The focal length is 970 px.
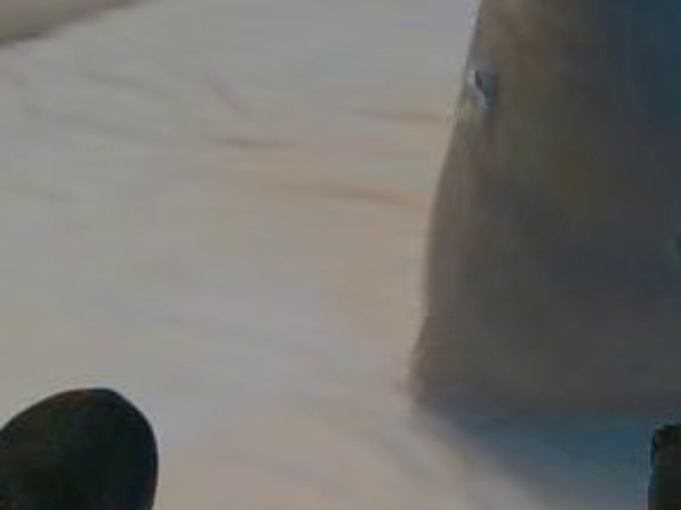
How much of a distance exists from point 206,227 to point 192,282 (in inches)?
2.29

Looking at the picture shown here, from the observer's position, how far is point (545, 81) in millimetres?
301

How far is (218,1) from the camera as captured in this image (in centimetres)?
96.3

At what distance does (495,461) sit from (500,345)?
0.054 m

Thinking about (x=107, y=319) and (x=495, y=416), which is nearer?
(x=495, y=416)

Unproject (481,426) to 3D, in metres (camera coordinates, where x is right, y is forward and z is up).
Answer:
(0.060, 0.416, -0.075)

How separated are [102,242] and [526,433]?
12.09 inches

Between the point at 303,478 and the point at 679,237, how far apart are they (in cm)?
18.4

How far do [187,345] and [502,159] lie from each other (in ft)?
0.734

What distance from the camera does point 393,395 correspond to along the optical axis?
443 millimetres

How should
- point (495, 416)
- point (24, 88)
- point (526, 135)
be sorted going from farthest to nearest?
point (24, 88) > point (495, 416) > point (526, 135)

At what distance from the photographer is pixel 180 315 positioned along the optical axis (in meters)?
0.523

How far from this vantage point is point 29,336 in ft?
1.717

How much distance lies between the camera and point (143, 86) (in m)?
0.818

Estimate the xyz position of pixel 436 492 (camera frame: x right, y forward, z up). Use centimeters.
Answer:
(3.8, 38.6, -9.7)

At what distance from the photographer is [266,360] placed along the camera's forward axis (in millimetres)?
477

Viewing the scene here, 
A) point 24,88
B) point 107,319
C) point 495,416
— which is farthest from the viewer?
point 24,88

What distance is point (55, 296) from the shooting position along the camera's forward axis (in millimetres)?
556

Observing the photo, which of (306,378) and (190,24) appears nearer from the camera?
(306,378)

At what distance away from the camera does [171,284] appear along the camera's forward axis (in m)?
0.550

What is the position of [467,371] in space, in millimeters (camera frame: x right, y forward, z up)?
(52, 404, -50)

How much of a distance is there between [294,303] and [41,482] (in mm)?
442

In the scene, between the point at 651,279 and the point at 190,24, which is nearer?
the point at 651,279
